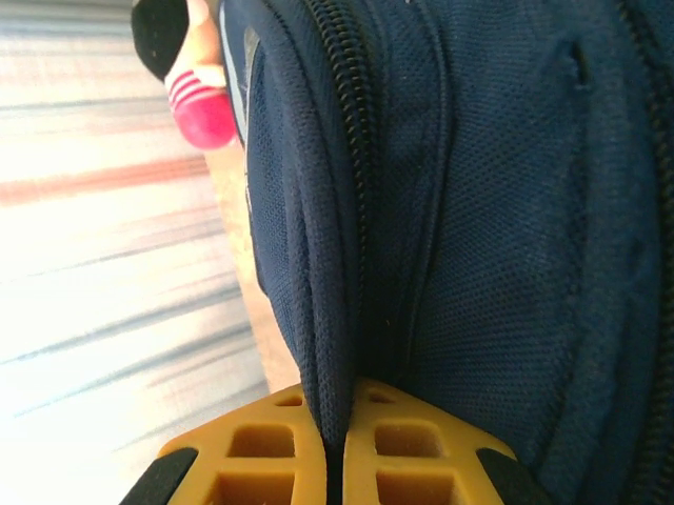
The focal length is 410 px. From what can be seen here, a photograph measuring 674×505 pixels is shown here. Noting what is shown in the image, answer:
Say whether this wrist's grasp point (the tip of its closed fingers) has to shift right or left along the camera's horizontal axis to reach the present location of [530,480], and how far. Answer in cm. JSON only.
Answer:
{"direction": "right", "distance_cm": 2.5}

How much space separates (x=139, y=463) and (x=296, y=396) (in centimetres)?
69.3

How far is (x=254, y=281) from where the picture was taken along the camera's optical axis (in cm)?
60.6

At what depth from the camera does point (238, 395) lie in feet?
2.343

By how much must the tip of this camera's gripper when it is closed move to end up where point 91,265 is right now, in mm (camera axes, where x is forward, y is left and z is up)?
(501, 362, 15)

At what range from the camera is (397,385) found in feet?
0.289

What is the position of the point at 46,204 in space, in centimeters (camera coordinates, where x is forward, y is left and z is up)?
(56.5, 40.5, 6.5)

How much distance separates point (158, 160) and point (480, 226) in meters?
0.660

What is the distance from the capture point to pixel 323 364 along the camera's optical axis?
0.068m

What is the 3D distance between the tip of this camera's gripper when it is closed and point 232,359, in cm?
65.9

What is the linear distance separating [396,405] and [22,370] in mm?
659

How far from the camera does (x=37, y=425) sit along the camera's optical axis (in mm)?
559

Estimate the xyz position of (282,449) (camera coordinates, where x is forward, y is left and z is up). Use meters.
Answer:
(0.072, 0.010, -0.035)

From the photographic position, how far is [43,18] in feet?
1.817

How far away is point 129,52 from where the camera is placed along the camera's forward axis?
0.614m

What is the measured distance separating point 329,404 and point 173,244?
64.4 centimetres

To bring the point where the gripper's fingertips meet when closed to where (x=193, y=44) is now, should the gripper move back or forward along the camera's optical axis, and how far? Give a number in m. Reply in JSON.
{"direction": "forward", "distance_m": 0.336}

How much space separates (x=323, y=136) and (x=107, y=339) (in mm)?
654

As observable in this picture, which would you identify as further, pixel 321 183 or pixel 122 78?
pixel 122 78

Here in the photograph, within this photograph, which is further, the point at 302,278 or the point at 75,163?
the point at 75,163

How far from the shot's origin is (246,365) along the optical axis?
72.2 centimetres

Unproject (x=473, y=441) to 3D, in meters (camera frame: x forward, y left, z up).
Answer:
(0.065, -0.021, -0.030)

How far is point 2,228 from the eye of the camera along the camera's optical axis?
53.9cm

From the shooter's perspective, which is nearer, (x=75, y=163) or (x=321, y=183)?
(x=321, y=183)
